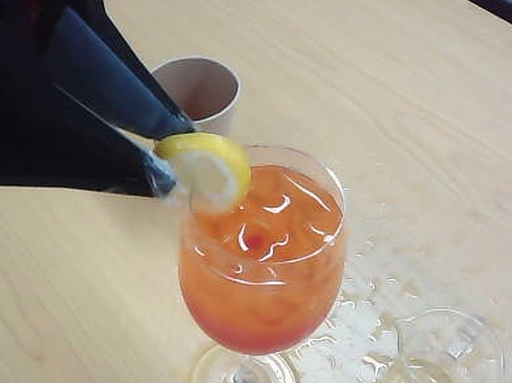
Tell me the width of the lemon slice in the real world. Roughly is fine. 0.03 m
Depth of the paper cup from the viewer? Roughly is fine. 0.47 m
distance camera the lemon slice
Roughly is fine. 0.24 m
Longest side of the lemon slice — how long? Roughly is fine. 0.04 m
